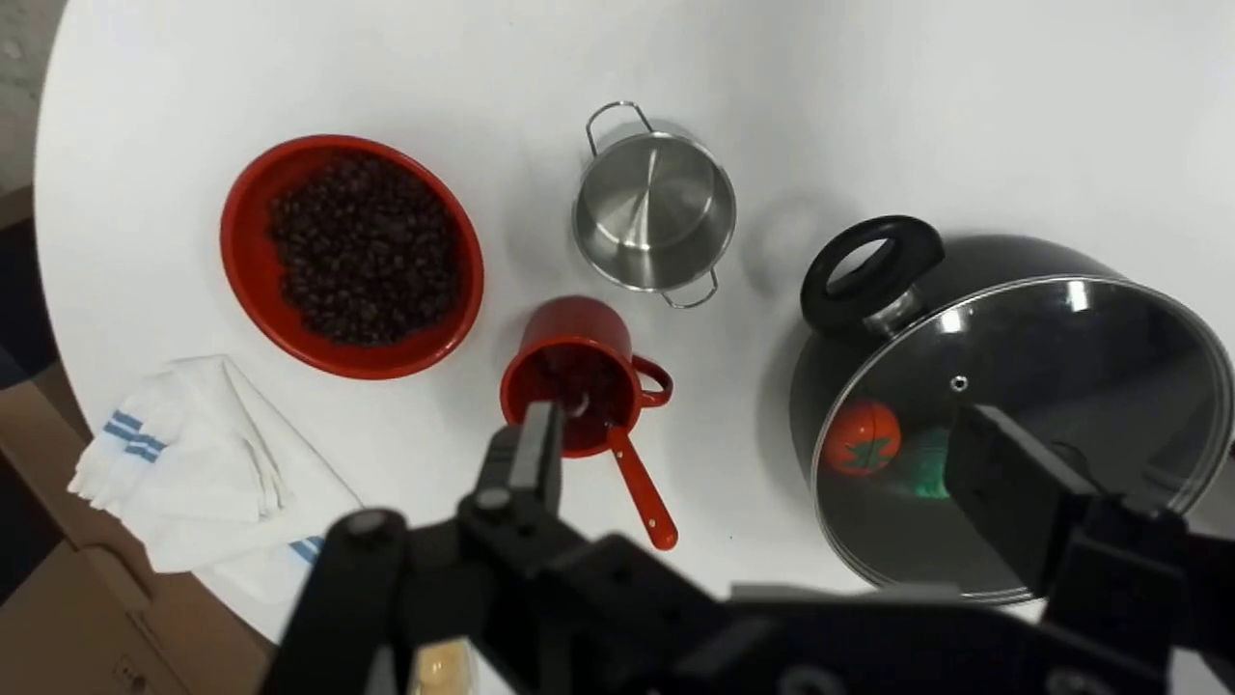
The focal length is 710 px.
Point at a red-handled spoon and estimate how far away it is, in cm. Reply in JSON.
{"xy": [649, 505], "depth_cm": 41.8}
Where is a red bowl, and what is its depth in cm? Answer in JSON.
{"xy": [289, 162], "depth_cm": 42.2}
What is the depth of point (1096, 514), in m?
0.11
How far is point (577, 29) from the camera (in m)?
0.43
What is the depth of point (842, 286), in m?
0.40
